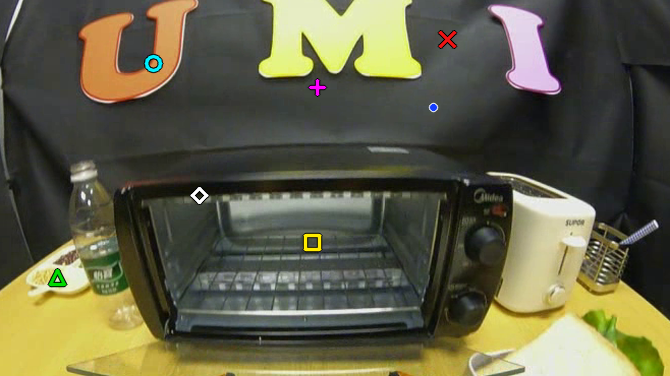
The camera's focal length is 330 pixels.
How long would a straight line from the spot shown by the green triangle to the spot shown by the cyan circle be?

52.6 cm

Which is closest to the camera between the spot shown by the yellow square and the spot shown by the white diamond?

the spot shown by the white diamond

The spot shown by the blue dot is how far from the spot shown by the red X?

20.2 cm

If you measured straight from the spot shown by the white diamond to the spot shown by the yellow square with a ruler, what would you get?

23.7 cm

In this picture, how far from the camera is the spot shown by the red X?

64.3 cm

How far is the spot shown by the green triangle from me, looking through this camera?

35.3 cm

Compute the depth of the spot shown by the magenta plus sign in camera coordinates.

64.2 cm

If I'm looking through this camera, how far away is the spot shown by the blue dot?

66.1 cm

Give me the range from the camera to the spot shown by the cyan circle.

58.9 cm

